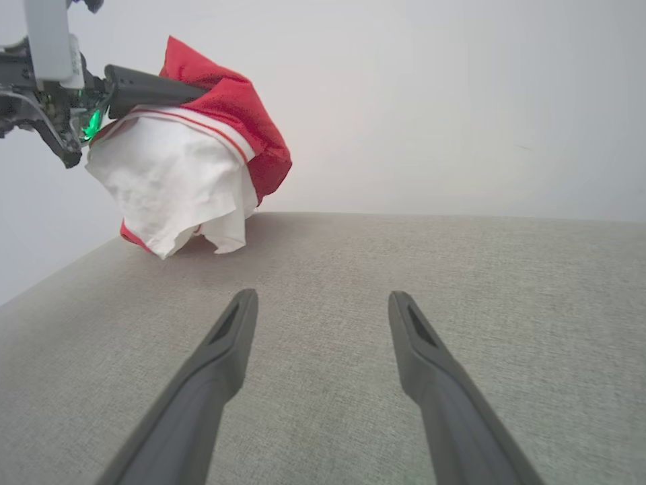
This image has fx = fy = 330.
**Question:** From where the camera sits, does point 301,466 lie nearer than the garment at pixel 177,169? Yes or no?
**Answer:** Yes

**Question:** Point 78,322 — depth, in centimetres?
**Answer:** 32.9 centimetres

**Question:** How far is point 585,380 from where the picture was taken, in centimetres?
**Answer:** 16.0 centimetres

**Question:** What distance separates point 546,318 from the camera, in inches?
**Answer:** 7.9 inches

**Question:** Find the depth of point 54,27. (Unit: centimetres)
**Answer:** 20.4 centimetres

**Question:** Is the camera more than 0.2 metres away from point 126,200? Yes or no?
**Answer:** Yes

